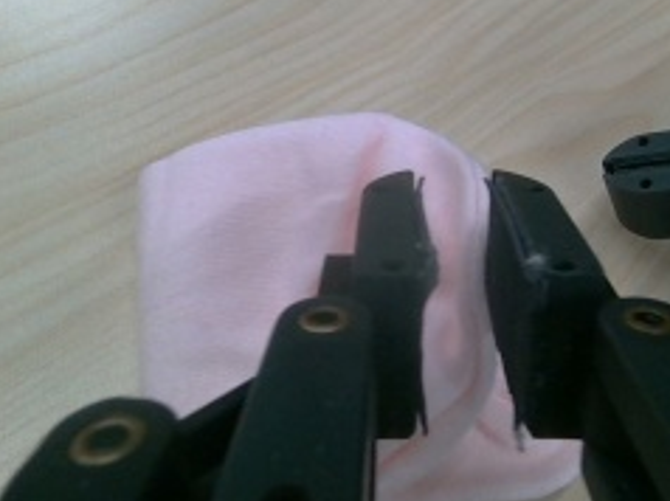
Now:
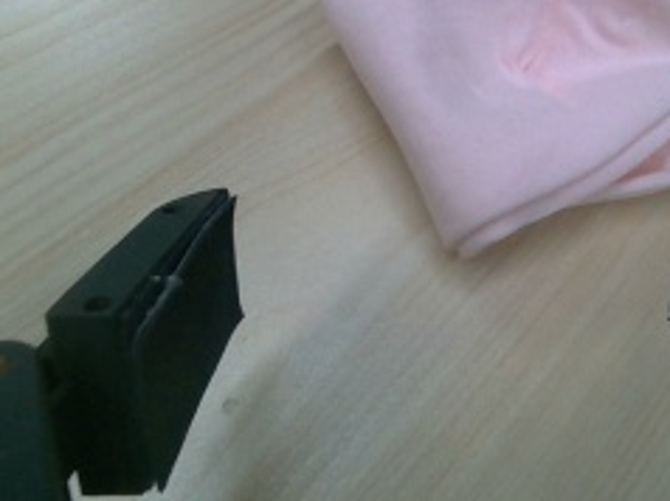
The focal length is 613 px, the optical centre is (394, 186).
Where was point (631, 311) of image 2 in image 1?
out of view
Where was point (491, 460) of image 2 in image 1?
out of view
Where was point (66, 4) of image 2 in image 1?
out of view
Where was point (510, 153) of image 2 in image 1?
hidden
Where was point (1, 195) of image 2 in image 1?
out of view
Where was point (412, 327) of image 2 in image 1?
out of view
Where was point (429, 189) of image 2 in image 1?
hidden
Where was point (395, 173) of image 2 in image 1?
hidden
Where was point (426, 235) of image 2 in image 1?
hidden
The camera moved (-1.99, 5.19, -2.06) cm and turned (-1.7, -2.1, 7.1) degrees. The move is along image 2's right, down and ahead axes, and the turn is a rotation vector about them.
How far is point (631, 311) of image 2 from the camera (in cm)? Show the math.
Match in image 1: out of view, so can't triangulate
Depth ≈ 15.5 cm
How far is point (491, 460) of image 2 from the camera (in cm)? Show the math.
Match in image 1: out of view, so can't triangulate
Depth ≈ 13.3 cm
